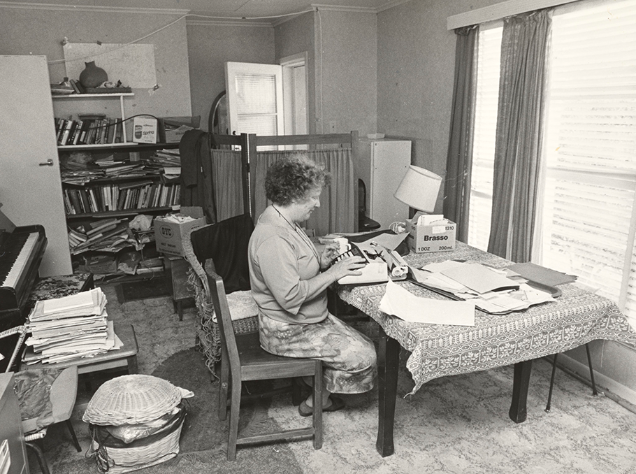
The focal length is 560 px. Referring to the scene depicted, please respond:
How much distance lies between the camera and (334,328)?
2.50m

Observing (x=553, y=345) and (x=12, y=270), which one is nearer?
(x=553, y=345)

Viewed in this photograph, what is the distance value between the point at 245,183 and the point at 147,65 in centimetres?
193

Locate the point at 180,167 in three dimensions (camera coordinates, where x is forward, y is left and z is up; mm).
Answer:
(4697, 1158, 587)

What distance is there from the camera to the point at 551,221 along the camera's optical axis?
10.7ft

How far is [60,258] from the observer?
4.66 metres

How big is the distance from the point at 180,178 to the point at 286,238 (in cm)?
247

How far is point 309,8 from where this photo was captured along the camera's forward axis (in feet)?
16.0

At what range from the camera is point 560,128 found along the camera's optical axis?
313 centimetres

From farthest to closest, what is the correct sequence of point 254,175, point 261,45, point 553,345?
point 261,45 → point 254,175 → point 553,345

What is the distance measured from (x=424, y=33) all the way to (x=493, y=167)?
130 cm

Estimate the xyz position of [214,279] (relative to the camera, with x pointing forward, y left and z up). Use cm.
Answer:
(216, 40, -17)

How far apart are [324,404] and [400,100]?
292 cm

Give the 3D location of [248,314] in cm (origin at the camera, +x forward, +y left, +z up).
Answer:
(284, 35, -40)

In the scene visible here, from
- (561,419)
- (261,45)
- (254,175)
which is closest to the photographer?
(561,419)

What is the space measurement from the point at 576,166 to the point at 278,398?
6.69ft

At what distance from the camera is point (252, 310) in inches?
113

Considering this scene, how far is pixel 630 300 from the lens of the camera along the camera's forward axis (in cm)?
284

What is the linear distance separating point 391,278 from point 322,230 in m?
1.39

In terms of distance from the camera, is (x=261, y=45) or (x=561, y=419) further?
(x=261, y=45)

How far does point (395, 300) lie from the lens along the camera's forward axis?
2.23 m

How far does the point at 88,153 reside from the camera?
488 centimetres

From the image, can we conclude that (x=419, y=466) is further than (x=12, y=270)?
No
